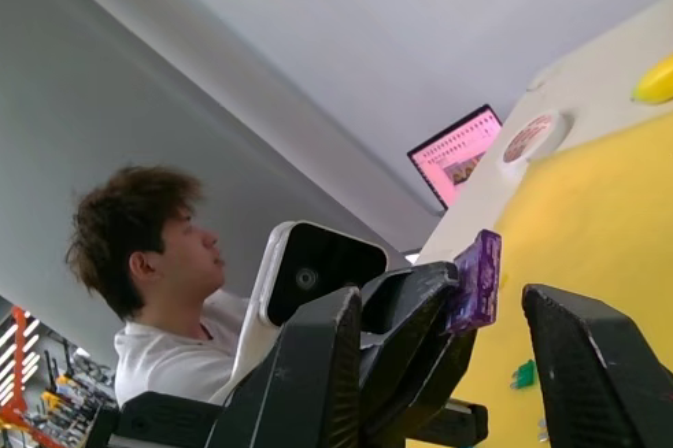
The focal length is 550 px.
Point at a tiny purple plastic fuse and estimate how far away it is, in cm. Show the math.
Pixel: (477, 281)
Opposite edges: (469, 331), (476, 237)
Size in pixels = sqrt((476 - 469)^2 + (331 - 237)^2) = 94 px
Real size: about 1.9 cm
Depth = focal length * real size / size in pixels = 550 * 1.9 / 94 = 11.1 cm
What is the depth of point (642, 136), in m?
0.470
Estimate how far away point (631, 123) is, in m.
0.547
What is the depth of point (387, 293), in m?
0.135
